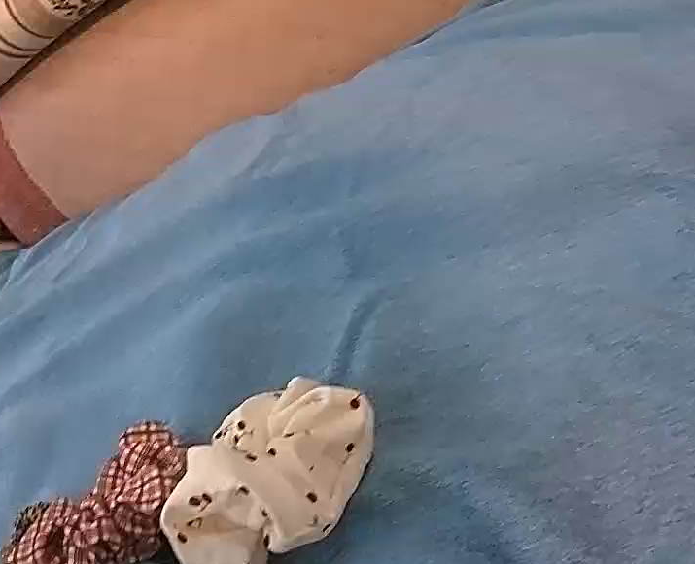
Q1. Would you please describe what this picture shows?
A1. The picture shows a white scrunchie with small dark markings and a checked scrunchie lying on a blue cloth, with a peach-coloured surface behind.

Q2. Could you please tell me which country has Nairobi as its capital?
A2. Kenya.

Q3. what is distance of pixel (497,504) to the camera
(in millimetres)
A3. It's roughly 175 millimeters from the lens.

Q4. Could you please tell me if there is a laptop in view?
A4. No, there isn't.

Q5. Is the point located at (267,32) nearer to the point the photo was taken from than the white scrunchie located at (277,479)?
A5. No

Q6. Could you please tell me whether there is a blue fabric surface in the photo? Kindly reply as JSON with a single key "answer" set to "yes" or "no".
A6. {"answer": "yes"}

